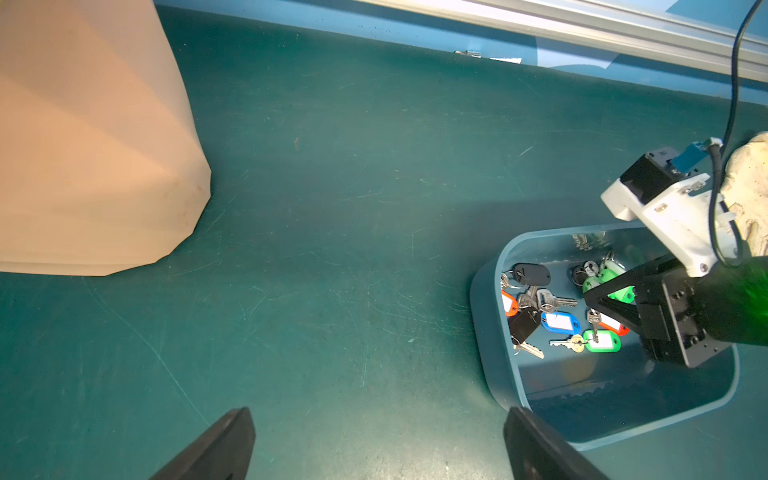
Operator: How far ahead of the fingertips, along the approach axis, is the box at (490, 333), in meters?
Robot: Looks like 0.12 m.
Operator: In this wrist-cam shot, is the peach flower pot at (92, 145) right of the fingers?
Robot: no
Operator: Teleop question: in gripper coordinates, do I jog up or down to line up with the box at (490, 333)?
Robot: To aim directly at the box at (490, 333), the end effector must shift, in its own frame, down.
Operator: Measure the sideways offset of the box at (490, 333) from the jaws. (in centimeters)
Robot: Just about 10 cm to the right.
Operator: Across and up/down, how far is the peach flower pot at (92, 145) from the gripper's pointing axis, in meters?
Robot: It's 0.12 m to the left and 0.08 m up.
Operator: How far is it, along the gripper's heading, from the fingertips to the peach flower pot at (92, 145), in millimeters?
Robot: I'd say 57 mm.
